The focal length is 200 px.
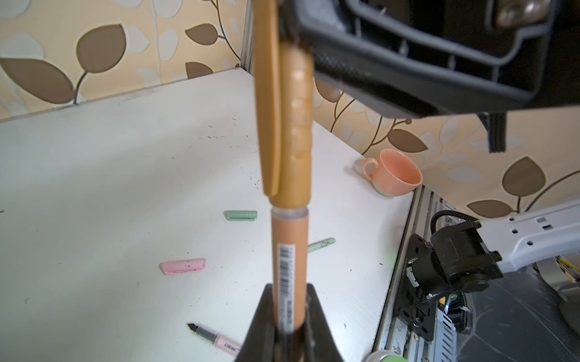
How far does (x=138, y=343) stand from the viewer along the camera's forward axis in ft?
0.795

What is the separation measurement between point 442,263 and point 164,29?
0.761m

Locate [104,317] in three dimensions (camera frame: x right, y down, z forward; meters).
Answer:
(-0.226, 0.157, 0.247)

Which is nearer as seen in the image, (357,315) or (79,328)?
(79,328)

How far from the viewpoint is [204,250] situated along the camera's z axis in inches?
12.87

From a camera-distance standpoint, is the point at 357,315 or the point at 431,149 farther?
the point at 431,149

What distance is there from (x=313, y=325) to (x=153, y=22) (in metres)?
0.659

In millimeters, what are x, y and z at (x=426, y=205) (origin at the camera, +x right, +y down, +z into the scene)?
(389, 67, 574)

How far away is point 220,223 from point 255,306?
14.1cm

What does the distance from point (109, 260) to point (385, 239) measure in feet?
1.630

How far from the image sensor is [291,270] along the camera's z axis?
2.47 inches

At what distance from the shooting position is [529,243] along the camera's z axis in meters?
0.273

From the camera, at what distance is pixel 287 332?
0.223 ft

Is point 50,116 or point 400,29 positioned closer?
point 400,29

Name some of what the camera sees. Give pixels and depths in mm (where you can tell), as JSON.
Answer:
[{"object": "peach cup", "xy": [393, 175]}, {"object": "brown cap", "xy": [295, 125], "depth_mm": 53}, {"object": "brown-orange pen", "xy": [287, 250], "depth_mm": 61}]

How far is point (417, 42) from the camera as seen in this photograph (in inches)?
2.01

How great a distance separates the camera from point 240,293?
0.306 meters

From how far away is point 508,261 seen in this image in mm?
276
